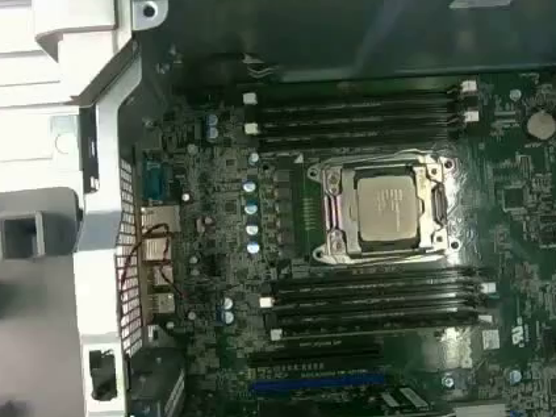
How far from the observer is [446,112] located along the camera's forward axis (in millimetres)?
368

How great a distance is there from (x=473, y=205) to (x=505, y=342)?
97mm

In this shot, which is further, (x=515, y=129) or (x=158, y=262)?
(x=515, y=129)

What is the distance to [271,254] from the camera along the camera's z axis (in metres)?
0.356

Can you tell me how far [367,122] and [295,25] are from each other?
0.394 ft

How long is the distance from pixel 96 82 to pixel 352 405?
0.738ft

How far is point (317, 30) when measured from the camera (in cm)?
27.6

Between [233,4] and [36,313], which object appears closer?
[233,4]

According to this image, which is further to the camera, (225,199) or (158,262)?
(225,199)

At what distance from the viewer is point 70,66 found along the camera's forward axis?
211 millimetres

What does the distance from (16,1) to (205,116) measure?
0.551 ft

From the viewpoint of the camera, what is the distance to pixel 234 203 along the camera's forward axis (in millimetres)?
357

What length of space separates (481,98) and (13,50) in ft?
1.108

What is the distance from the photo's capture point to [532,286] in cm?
36.7

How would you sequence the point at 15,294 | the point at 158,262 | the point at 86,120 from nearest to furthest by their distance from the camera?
the point at 86,120, the point at 158,262, the point at 15,294

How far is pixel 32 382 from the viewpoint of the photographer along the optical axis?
35.1 cm

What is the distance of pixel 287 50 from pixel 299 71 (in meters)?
0.052

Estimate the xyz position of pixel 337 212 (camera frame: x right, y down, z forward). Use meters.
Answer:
(0.040, 0.003, 0.357)

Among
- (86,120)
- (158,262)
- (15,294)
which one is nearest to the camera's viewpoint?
(86,120)

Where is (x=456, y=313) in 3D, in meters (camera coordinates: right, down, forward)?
(0.122, 0.072, 0.359)

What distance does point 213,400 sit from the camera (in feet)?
1.133

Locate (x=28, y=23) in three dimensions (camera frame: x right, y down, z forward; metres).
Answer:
(-0.183, -0.136, 0.376)

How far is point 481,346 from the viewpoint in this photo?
36.1 cm
